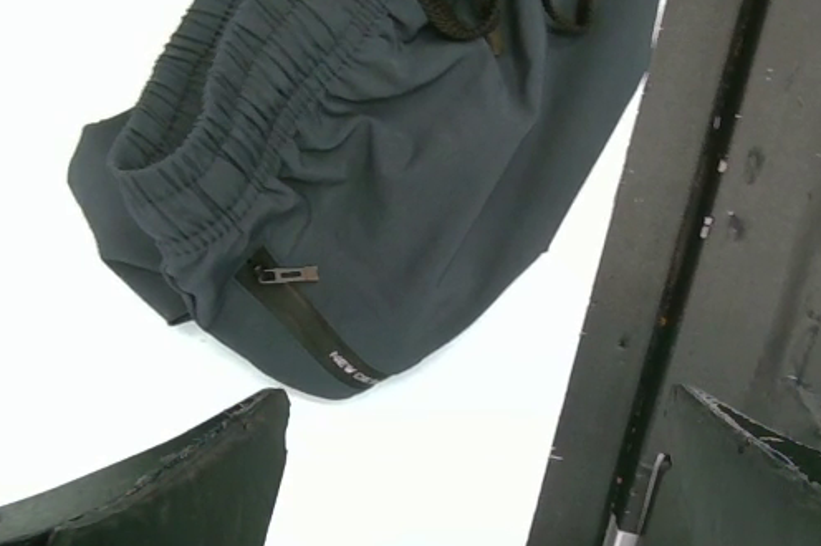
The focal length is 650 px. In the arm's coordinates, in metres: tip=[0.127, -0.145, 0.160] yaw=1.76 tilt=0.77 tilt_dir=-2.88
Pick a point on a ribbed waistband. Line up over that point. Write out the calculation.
Ribbed waistband: pixel (282, 12)
Where the gripper would land: (504, 329)
Error right in the picture ≈ -0.069 m
Error up in the picture ≈ 0.116 m
Picture right, in the arm's axes = (cos(yaw), sin(yaw)) = (cos(1.76), sin(1.76)) = (-0.188, 0.982)
Picture up, in the arm's axes = (-sin(yaw), cos(yaw)) = (-0.982, -0.188)
Move = error right × picture right + error up × picture up = -0.069 × (-0.188, 0.982) + 0.116 × (-0.982, -0.188) = (-0.101, -0.090) m
Goal = tip + move = (0.127, -0.145) + (-0.101, -0.090) = (0.026, -0.235) m
Length of the move = √((-0.101)² + (-0.090)²) = 0.135 m
Lined up already (within 0.02 m)? 0.135 ≥ 0.02, so no
